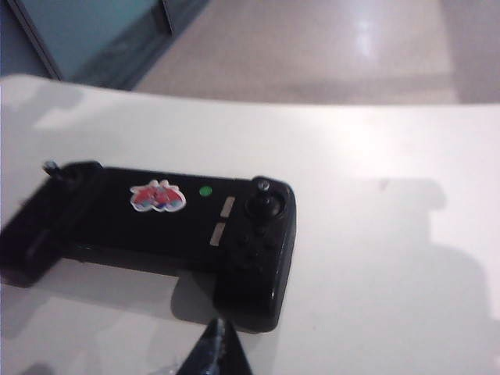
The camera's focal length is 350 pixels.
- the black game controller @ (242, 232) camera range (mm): 239
